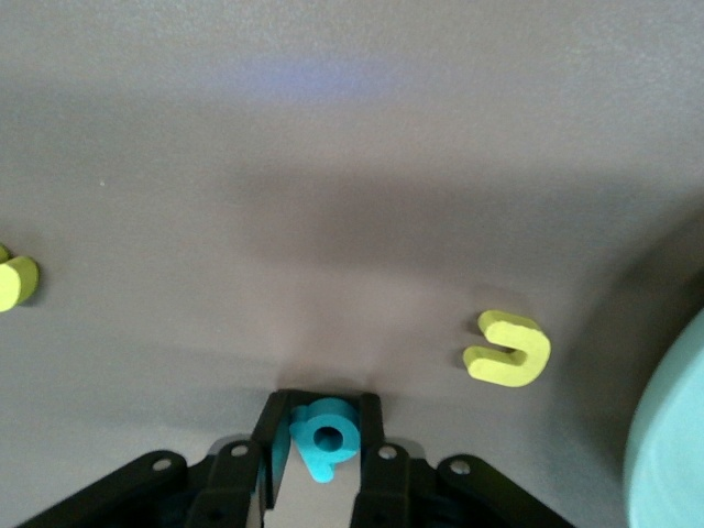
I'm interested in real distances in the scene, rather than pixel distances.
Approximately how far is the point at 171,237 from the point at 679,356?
15.6 cm

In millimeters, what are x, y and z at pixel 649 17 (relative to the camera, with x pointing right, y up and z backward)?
(76, 64, -109)

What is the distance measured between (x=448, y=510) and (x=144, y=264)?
0.384 ft

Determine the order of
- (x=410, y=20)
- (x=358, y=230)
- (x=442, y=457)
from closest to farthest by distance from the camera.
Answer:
(x=410, y=20), (x=358, y=230), (x=442, y=457)

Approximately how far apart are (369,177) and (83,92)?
0.09 m

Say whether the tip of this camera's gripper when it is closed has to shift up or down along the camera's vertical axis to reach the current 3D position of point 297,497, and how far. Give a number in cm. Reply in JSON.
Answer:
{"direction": "down", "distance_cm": 3.7}

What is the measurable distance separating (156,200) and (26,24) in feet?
0.18

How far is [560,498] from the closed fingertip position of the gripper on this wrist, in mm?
98

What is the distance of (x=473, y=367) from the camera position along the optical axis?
0.14m

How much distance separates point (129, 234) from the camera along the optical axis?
0.451 feet

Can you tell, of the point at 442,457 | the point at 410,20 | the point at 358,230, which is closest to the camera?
the point at 410,20

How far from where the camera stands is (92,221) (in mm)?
136

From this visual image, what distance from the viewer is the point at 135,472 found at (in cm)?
10.7

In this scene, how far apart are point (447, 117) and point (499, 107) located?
0.01m

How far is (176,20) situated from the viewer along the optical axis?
11.5cm

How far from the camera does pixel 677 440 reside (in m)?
0.14

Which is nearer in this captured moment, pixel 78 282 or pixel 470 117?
pixel 470 117

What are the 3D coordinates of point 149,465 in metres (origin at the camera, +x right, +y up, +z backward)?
(-0.053, -0.051, -0.108)

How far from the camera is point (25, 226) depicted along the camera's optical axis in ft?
0.45

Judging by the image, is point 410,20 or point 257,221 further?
point 257,221

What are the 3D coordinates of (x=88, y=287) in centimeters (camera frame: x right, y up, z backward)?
(-9.1, -0.8, -14.5)

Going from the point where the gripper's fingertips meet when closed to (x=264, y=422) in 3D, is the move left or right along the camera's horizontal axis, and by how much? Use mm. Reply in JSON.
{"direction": "left", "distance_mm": 18}

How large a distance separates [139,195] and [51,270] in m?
0.04

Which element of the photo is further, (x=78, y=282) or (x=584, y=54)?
(x=78, y=282)

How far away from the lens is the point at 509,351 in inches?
5.72

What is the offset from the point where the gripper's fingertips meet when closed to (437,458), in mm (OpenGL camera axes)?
(43, -15, -1)

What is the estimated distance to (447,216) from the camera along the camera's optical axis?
13.0 centimetres
